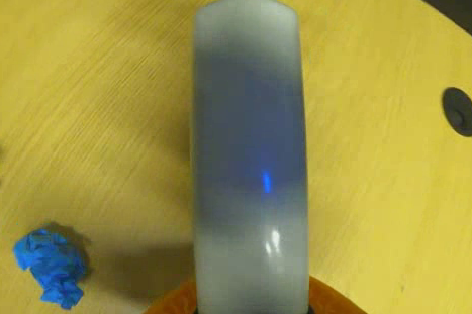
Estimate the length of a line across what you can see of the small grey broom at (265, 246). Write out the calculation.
True size ≈ 3.7 cm
Opposite edges: (194, 249), (308, 245)
Apparent size = √((308 - 194)² + (249 - 245)²) = 114 px
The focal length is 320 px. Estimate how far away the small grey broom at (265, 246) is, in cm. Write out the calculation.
Depth = focal length × true size / apparent size = 320 × 3.7 / 114 = 10.4 cm
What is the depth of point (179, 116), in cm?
20.3
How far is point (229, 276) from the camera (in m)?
0.09
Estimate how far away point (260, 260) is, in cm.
9.3
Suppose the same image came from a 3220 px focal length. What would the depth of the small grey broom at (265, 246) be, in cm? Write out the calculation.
Depth = focal length × true size / apparent size = 3220 × 3.7 / 114 = 104.5 cm
